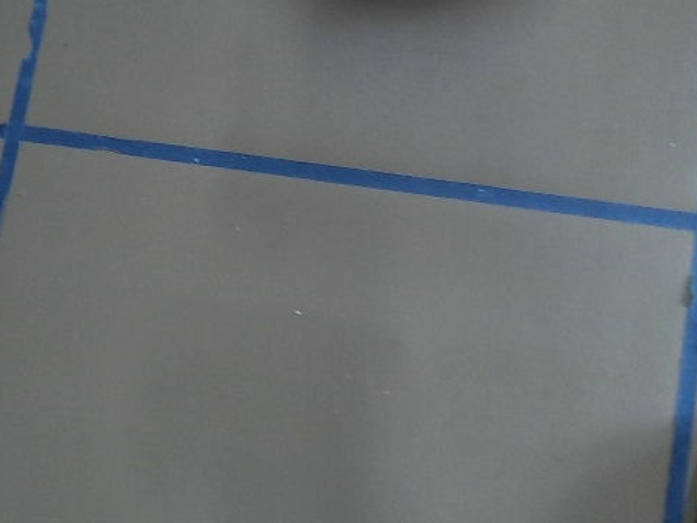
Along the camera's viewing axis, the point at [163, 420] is 0.369m out.
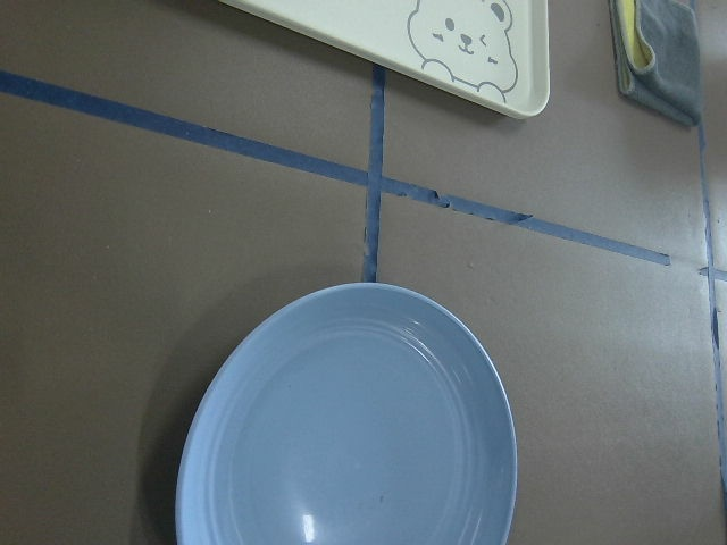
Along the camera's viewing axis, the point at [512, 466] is 0.327m out.
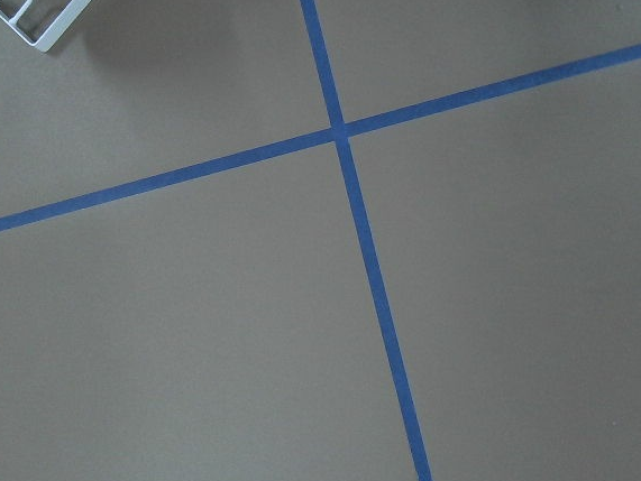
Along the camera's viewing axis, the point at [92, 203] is 0.396m out.
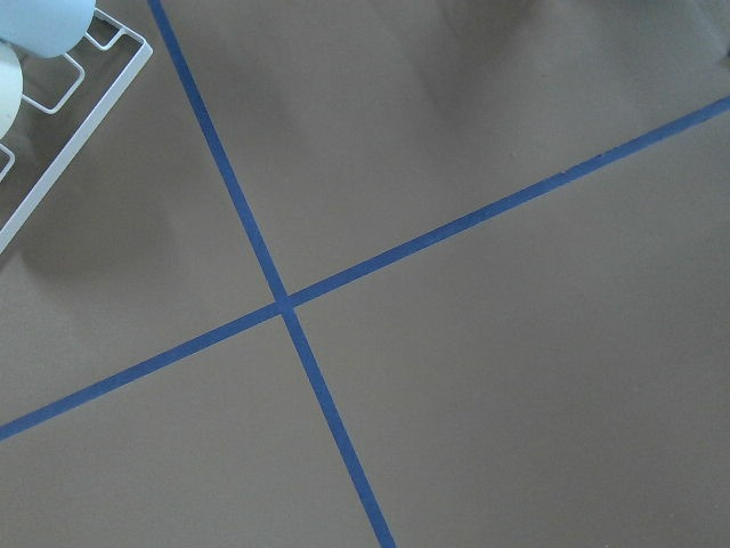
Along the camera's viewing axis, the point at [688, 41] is 0.390m out.
